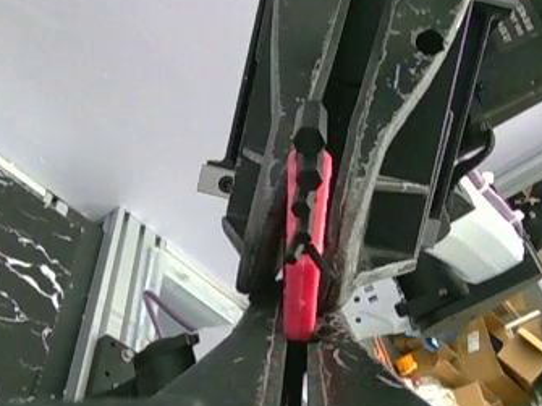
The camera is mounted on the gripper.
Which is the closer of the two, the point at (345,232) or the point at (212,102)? It's the point at (345,232).
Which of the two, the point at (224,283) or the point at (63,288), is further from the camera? That would be the point at (224,283).
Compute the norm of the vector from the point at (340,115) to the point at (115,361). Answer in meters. Somewhere around 0.109 meters.
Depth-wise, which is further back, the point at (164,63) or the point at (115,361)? I'd go with the point at (164,63).
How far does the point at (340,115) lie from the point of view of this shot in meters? It's 0.182 meters away.
